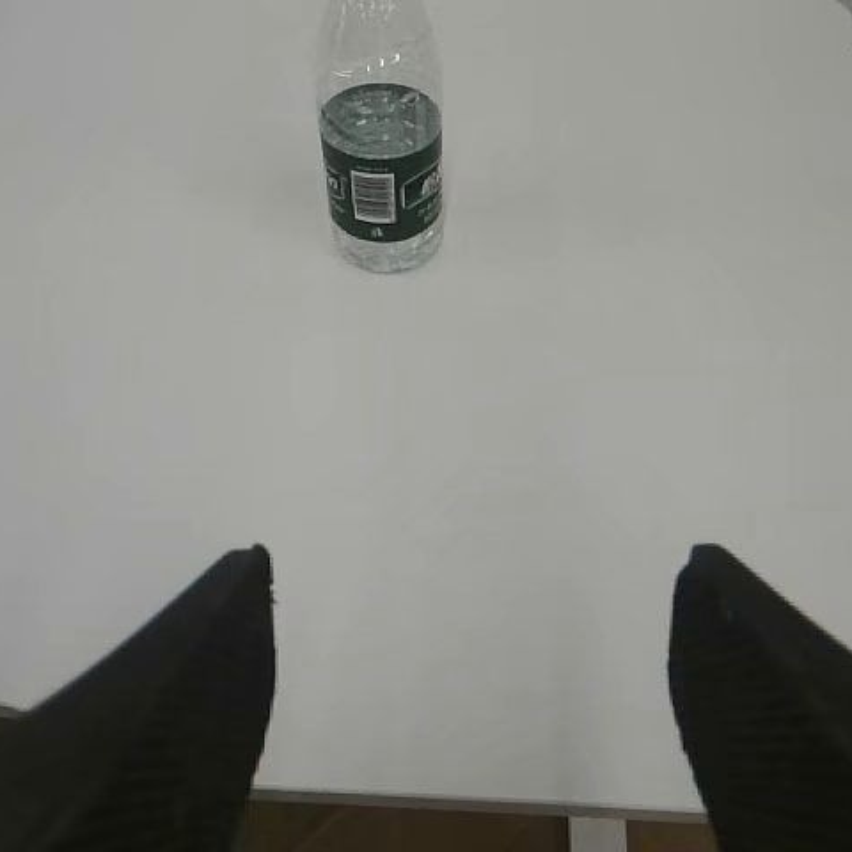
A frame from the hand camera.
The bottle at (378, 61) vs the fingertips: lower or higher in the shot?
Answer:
Higher.
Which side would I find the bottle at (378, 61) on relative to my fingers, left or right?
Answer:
Left.
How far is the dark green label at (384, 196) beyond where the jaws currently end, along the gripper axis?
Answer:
Roughly 334 millimeters.
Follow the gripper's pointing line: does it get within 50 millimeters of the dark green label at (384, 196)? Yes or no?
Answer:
Yes.
